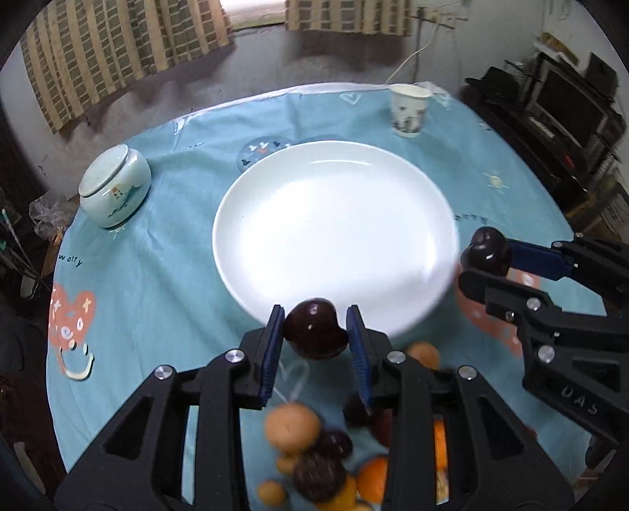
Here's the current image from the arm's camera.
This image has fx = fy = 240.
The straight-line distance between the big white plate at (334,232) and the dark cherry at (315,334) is 16.3 cm.
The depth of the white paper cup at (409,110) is 31.3 cm.
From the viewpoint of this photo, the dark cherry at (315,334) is 10.8 cm away.
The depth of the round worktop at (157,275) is 23.7 cm.
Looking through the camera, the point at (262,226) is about 26.3 cm away.
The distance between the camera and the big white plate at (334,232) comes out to 25.9 cm.
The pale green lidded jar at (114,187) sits 24.2 cm from the camera.
